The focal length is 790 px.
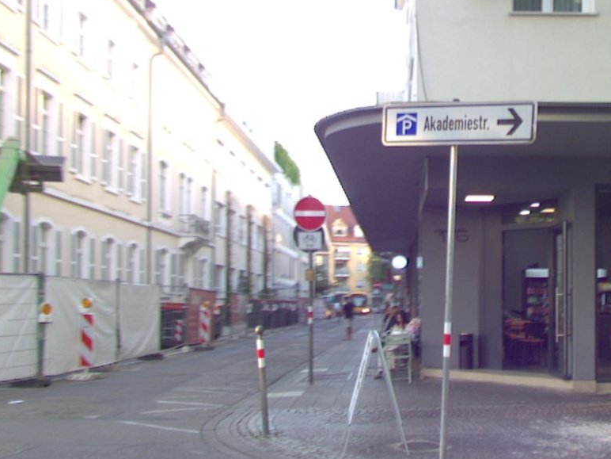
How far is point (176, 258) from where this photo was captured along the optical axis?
40616 mm

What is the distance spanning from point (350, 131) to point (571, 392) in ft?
16.0

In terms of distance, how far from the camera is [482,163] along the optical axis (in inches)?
456

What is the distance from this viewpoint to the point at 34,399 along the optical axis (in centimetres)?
1290

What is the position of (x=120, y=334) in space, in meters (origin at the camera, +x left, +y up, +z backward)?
(4.07, -2.29, -18.22)

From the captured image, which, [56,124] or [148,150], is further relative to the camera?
[148,150]

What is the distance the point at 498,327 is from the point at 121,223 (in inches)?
889

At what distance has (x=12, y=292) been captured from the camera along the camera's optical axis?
1420 centimetres

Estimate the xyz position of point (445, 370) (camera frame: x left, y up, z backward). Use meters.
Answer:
(-2.41, -2.34, -13.18)

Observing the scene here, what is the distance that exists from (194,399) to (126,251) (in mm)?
22047

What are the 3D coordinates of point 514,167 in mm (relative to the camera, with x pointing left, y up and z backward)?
(-3117, 898, -11520)

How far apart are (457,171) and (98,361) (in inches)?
352

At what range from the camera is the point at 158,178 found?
127ft

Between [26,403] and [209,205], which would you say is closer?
[26,403]

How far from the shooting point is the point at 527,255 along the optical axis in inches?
778

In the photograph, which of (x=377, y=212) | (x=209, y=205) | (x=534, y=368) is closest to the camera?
(x=534, y=368)

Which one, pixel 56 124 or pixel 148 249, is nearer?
pixel 56 124

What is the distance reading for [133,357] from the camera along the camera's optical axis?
19.4 m

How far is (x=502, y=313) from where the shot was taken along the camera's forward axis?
13173 millimetres

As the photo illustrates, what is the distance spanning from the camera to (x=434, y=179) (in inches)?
459

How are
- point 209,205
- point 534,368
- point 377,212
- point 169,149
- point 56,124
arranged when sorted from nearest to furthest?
1. point 534,368
2. point 377,212
3. point 56,124
4. point 169,149
5. point 209,205

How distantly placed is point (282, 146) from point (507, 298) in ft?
216

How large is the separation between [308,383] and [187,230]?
2998 cm
